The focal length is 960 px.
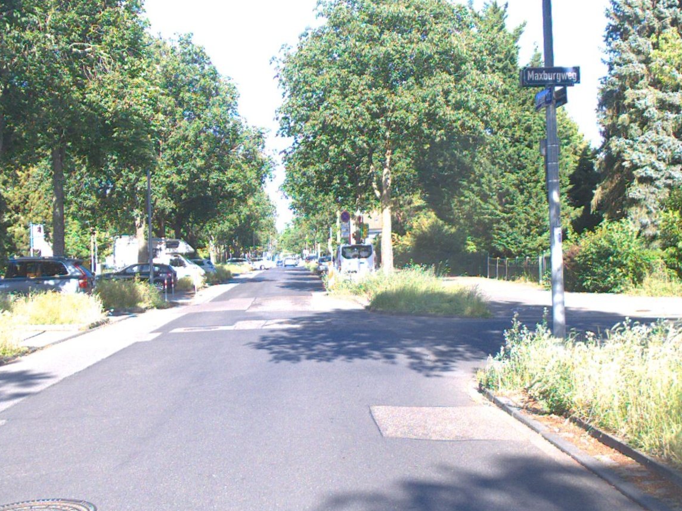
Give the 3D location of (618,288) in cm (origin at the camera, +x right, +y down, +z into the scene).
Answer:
(775, 88, 2718)

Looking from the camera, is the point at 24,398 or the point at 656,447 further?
the point at 24,398

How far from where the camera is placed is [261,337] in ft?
60.2

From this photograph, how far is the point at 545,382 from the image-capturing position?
939 centimetres

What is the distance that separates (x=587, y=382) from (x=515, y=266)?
3166 centimetres

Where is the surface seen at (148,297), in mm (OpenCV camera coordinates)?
(-6662, 1385, 33064)

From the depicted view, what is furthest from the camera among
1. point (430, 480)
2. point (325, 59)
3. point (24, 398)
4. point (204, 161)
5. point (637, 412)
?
point (204, 161)

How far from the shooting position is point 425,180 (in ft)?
155

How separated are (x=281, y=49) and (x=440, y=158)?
31.7 feet

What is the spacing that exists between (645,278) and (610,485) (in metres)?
21.6

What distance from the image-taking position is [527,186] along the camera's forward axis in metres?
42.7

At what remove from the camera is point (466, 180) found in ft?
148

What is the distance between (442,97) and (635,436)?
27941 mm

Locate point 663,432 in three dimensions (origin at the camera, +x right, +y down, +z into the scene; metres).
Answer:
(2.34, 1.23, 7.09)

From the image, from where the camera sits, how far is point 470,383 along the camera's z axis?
471 inches

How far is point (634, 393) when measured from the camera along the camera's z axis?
8.02 metres

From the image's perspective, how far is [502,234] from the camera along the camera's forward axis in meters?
43.2

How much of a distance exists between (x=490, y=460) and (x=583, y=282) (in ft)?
79.2

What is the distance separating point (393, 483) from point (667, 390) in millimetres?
2308

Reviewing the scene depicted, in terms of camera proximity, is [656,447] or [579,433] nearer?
[656,447]

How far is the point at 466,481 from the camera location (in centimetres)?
671

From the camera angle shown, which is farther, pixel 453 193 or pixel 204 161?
pixel 204 161

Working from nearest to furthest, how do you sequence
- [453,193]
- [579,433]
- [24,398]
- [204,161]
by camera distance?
1. [579,433]
2. [24,398]
3. [453,193]
4. [204,161]
